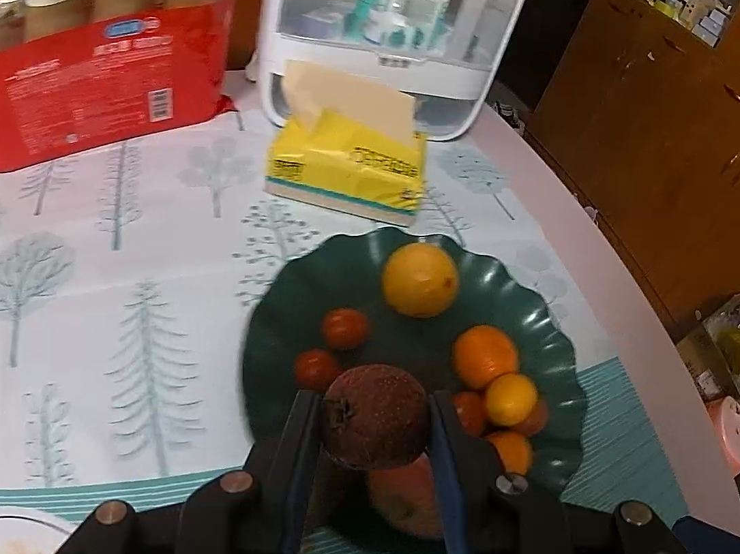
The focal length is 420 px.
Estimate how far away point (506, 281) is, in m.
0.332
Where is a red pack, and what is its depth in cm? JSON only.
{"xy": [91, 44], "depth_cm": 25.9}
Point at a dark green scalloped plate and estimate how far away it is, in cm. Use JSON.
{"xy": [341, 272], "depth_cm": 30.9}
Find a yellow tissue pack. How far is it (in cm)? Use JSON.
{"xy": [348, 149], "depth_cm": 33.3}
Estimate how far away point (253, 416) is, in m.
0.221
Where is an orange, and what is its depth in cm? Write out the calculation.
Position in the image: (485, 352)
Edge pixels: (454, 369), (511, 341)
Apparent span = √((511 − 454)² + (369 − 341)²) = 64 px
Physical span ≈ 4.3 cm
Distance = focal length × physical span / apparent span = 420 × 4.3 / 64 = 28.2 cm
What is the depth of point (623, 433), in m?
0.297
